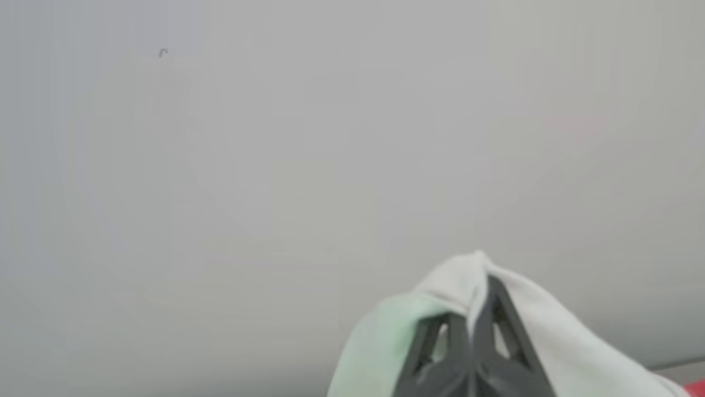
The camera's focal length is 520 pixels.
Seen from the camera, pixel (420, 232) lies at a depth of 458 millimeters.
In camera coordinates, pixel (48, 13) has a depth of 333 millimeters.
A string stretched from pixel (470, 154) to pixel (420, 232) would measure 89 millimeters.
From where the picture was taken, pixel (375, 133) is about 392 millimeters away.
